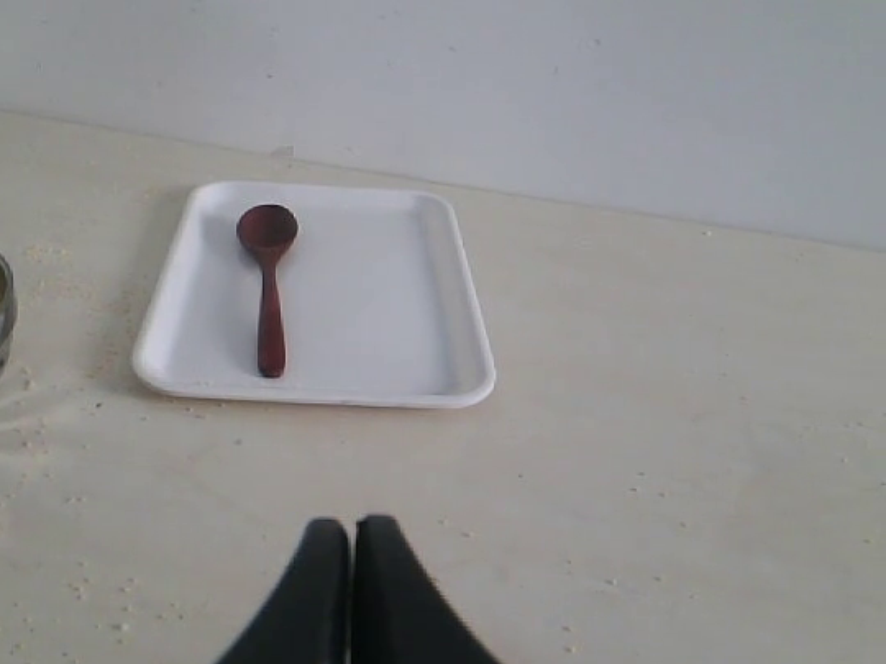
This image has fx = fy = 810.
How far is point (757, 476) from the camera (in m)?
0.402
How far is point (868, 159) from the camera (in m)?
0.573
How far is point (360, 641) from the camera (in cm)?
9.4
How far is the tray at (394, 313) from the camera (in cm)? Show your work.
Actual span ≈ 19.4 cm
Edge pixels: (156, 286), (478, 303)
Span in the image = √((478 - 156)² + (303 - 286)²) = 322 px
Distance from the camera = focal length · actual span / span in the image = 810 · 19.4 / 322 = 48.8 cm
